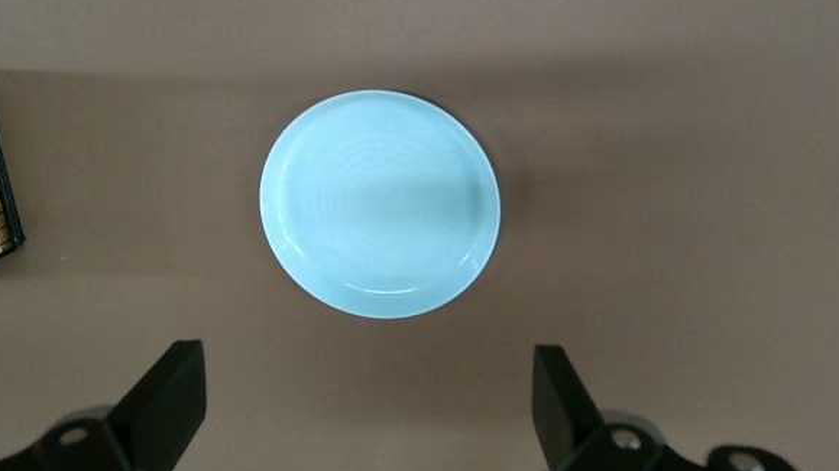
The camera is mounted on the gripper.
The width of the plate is 0.181 meters.
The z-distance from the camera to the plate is 0.431 meters.
